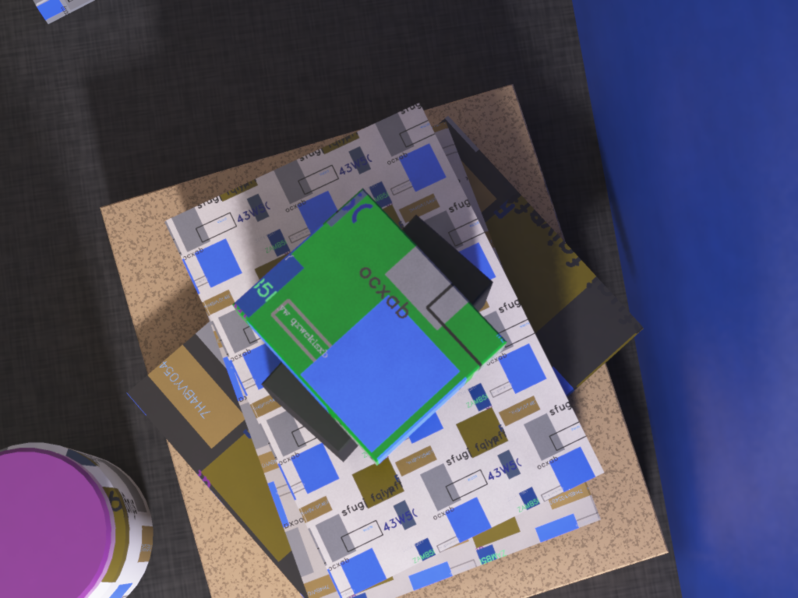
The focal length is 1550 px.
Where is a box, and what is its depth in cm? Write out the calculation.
Pixel: (369, 325)
Opposite edges: (297, 246), (442, 404)
Apparent size = √((442 − 297)² + (404 − 246)²) = 214 px
Actual size ≈ 8.7 cm
Depth = focal length × actual size / apparent size = 1550 × 8.7 / 214 = 63.0 cm
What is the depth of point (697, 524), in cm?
75.3
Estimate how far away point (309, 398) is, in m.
0.650
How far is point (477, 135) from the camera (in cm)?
81.7
